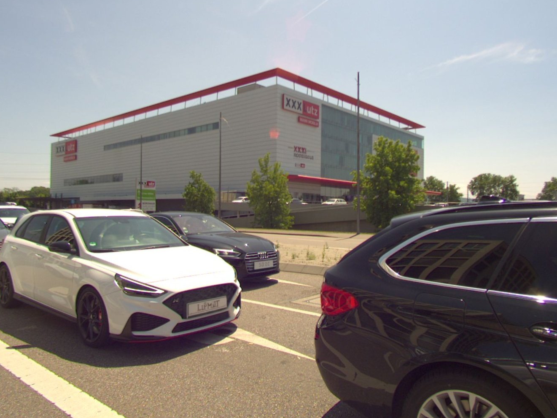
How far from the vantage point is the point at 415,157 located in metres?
33.5

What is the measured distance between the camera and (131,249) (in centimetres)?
483

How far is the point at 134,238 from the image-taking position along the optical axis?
250 inches

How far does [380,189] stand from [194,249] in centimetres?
3071

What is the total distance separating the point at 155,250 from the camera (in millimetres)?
4983

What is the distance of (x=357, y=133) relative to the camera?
3092 cm

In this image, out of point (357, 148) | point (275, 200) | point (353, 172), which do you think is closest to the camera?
point (357, 148)

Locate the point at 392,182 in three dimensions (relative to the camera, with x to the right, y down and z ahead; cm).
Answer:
(890, -207, 3353)

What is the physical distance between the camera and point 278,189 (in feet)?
140

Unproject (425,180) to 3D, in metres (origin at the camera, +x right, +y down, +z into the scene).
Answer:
(11.93, -2.30, 35.09)

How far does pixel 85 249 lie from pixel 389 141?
32.3m

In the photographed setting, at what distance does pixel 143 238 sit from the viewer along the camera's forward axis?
655 centimetres

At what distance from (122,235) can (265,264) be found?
2.74m

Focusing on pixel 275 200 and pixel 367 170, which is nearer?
pixel 367 170

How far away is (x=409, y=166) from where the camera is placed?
3379cm

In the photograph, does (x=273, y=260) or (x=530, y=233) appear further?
(x=273, y=260)

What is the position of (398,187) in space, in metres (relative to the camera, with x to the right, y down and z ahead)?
(9.30, -1.64, 33.38)

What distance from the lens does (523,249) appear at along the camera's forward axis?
2.09 m

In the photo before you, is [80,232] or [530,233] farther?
[80,232]

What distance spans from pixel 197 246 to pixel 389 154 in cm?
3119

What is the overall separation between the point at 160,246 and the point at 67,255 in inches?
41.9

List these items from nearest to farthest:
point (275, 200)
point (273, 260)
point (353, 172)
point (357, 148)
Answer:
point (273, 260) → point (357, 148) → point (353, 172) → point (275, 200)

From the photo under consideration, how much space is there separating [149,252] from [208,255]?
738mm
